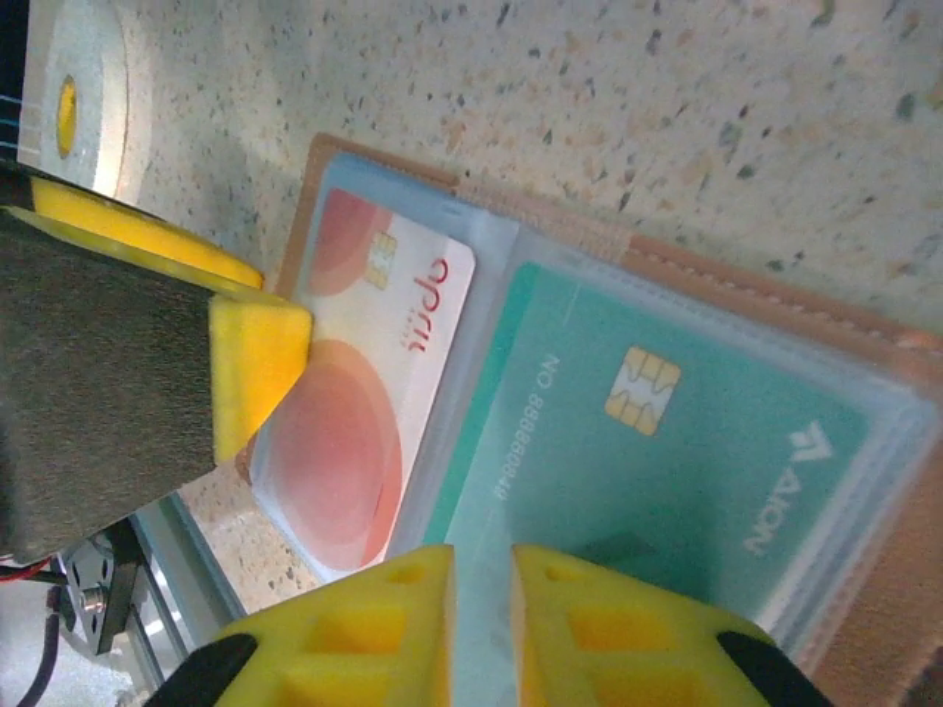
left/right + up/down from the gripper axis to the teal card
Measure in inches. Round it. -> 1 right, then 1 up
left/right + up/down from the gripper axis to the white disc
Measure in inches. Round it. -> 7 left, then 3 up
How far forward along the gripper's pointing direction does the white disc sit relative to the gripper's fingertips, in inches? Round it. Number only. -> 9
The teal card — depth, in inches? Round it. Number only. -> 4
